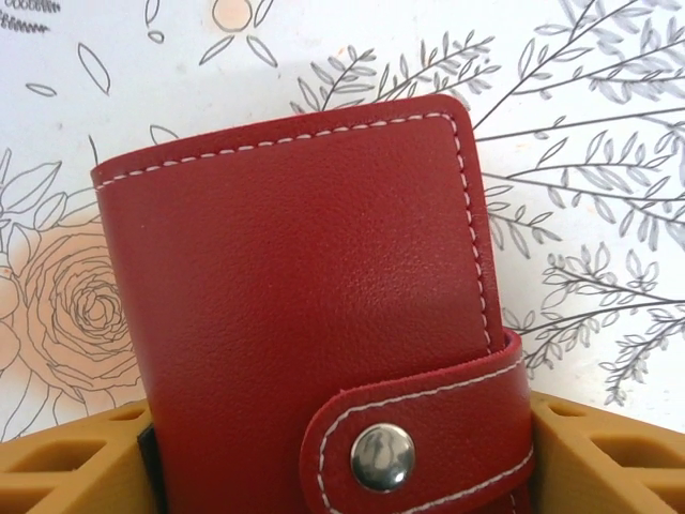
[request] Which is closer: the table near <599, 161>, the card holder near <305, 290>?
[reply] The card holder
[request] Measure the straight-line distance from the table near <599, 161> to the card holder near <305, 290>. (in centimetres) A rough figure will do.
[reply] ~8 centimetres
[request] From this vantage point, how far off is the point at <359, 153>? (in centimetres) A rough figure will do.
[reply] ~7 centimetres
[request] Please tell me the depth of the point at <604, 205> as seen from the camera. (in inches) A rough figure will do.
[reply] ~4 inches
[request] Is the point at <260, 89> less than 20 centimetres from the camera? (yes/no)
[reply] Yes
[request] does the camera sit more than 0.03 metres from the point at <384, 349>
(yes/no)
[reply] Yes
